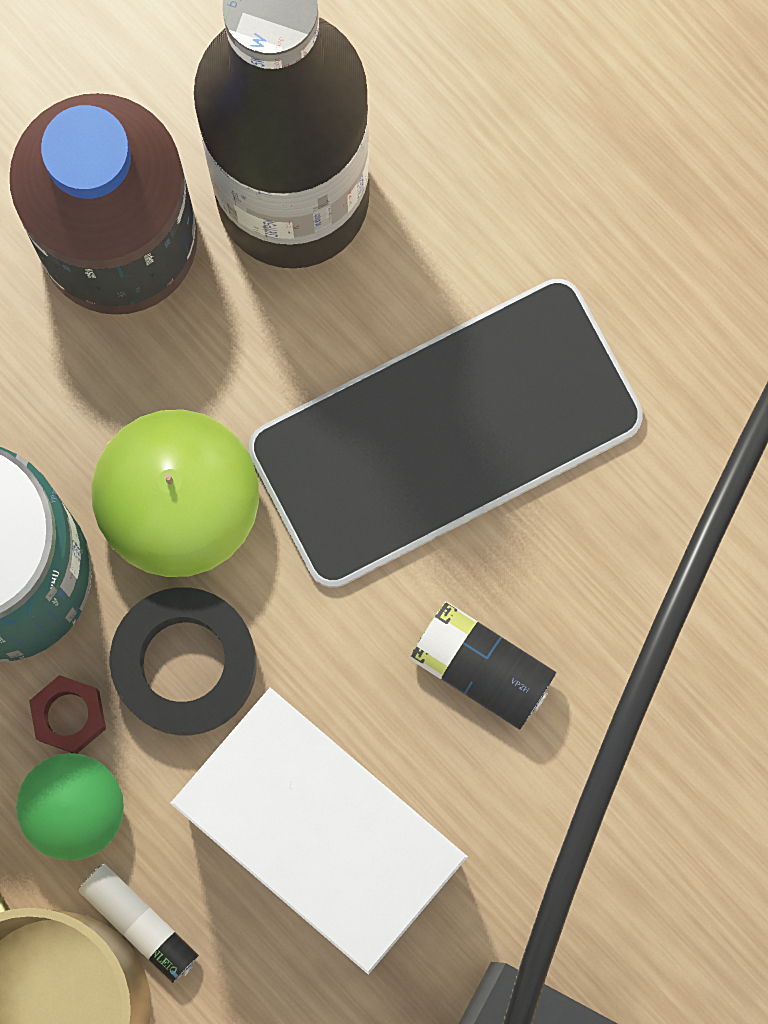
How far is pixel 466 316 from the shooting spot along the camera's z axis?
3.768 feet

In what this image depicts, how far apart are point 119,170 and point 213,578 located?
18.3 cm

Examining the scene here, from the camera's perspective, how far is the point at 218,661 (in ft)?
3.70

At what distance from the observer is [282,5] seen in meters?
0.93

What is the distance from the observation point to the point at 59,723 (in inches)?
44.29

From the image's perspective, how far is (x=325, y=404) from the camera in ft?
3.72

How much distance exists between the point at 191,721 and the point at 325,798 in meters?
0.10

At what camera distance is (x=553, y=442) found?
1133 mm

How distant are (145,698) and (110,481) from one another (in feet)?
0.28

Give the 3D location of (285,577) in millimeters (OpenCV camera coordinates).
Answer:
(-38, 25, 1133)

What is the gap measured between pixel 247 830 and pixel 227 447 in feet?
0.49

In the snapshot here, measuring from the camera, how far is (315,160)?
1011 mm

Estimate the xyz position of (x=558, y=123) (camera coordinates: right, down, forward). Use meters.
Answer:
(0.069, -0.153, 1.160)

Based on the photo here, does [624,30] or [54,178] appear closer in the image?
[54,178]

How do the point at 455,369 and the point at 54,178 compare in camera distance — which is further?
the point at 455,369

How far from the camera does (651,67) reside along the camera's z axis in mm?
1163

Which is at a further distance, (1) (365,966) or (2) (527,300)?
(2) (527,300)
